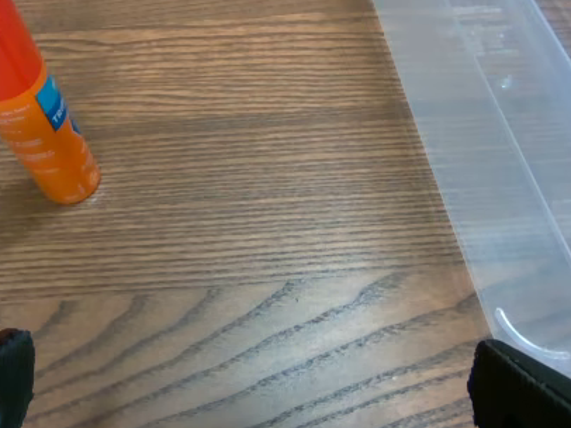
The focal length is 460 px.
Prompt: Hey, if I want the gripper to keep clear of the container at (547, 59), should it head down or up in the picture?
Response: down

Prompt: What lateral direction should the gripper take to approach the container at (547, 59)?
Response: right

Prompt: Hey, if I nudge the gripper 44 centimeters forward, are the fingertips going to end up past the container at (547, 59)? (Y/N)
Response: Y

